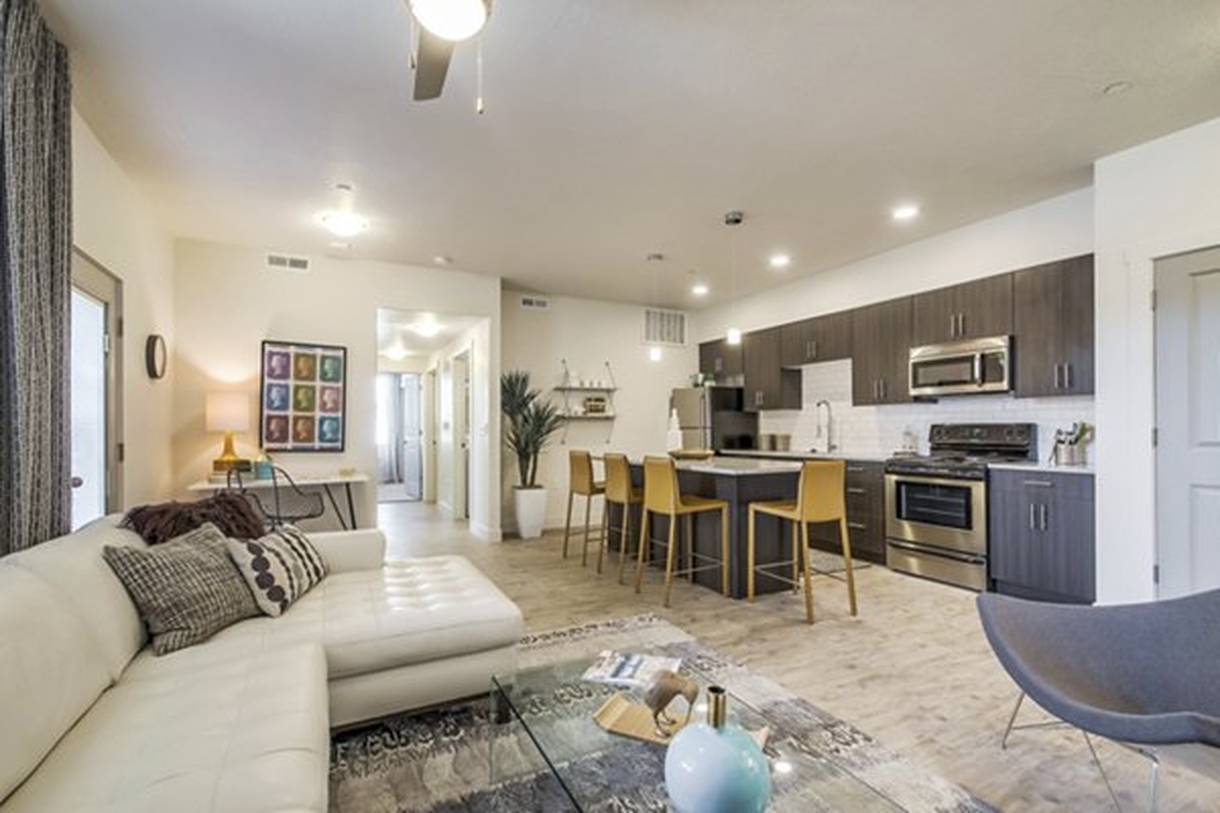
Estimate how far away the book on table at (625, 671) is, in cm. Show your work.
Endpoints: (591, 664), (679, 671)
Real size ≈ 29.9 cm
Size in pixels = √((679 − 591)² + (671 − 664)²) = 88 px
Focal length ≈ 570 px
Depth = focal length × real size / size in pixels = 570 × 29.9 / 88 = 193.7 cm
